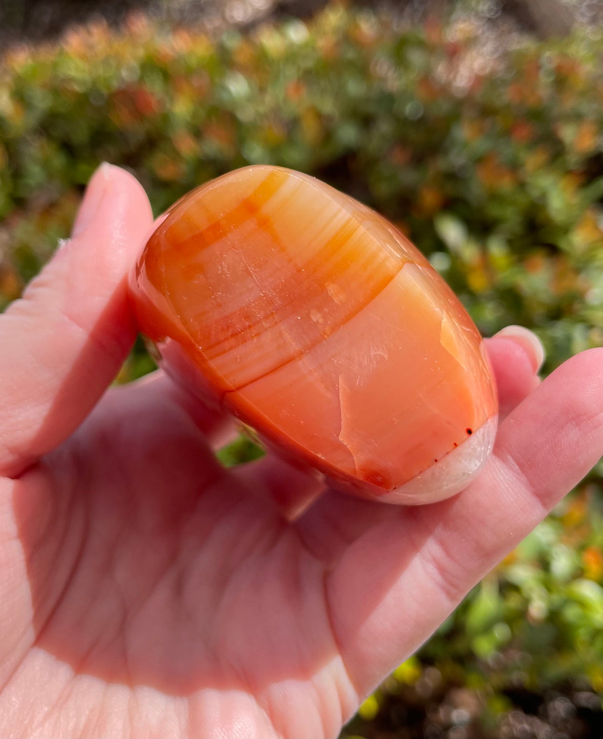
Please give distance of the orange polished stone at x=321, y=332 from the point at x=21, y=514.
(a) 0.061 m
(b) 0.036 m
(a) 0.061 m
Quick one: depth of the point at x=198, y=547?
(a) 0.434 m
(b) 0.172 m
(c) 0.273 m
(b) 0.172 m
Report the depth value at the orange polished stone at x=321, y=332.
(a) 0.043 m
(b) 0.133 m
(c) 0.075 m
(b) 0.133 m
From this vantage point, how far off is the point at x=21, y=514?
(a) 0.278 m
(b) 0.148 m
(b) 0.148 m
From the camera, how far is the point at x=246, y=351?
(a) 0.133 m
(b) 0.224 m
(a) 0.133 m
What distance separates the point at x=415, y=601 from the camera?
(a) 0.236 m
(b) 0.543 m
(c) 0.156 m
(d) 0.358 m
(c) 0.156 m
